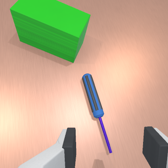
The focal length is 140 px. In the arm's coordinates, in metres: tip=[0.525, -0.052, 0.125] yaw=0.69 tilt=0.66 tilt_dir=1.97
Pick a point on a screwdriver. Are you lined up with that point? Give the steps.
Screwdriver: pixel (95, 103)
Spot straight below the gripper: (86, 143)
Gap right in the image ≈ 0.010 m
Gap up in the image ≈ 0.055 m
Image right, in the arm's axes = (cos(yaw), sin(yaw)) = (cos(0.69), sin(0.69)) = (0.771, 0.637)
Image up, in the arm's axes = (-sin(yaw), cos(yaw)) = (-0.637, 0.771)
Move = gap right * image right + gap up * image up = 0.010 * (0.771, 0.637) + 0.055 * (-0.637, 0.771) = (-0.027, 0.049) m
Target = tip + move = (0.525, -0.052) + (-0.027, 0.049) = (0.498, -0.003) m
Length of the move = sqrt((-0.027)^2 + 0.049^2) = 0.056 m
Lined up (within 0.02 m)? 0.056 >= 0.02, so no
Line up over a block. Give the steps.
Block: pixel (50, 26)
Spot straight below the gripper: (86, 143)
Gap right in the image ≈ -0.062 m
Gap up in the image ≈ 0.148 m
Image right, in the arm's axes = (cos(yaw), sin(yaw)) = (cos(0.69), sin(0.69)) = (0.771, 0.637)
Image up, in the arm's axes = (-sin(yaw), cos(yaw)) = (-0.637, 0.771)
Move = gap right * image right + gap up * image up = -0.062 * (0.771, 0.637) + 0.148 * (-0.637, 0.771) = (-0.142, 0.075) m
Target = tip + move = (0.525, -0.052) + (-0.142, 0.075) = (0.383, 0.023) m
Length of the move = sqrt((-0.142)^2 + 0.075^2) = 0.161 m
Lined up to begin with (within 0.02 m)? 0.161 >= 0.02, so no
